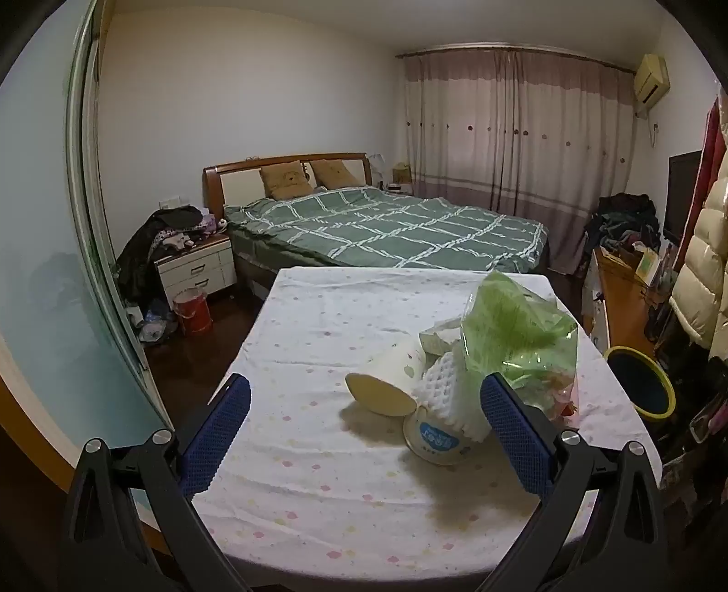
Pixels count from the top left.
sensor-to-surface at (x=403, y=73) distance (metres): 2.89
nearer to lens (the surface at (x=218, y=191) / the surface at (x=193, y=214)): surface at (x=193, y=214)
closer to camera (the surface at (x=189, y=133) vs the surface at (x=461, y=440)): surface at (x=461, y=440)
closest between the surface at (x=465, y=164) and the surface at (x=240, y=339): surface at (x=240, y=339)
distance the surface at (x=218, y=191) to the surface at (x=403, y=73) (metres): 2.91
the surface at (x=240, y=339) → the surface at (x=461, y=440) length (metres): 1.64
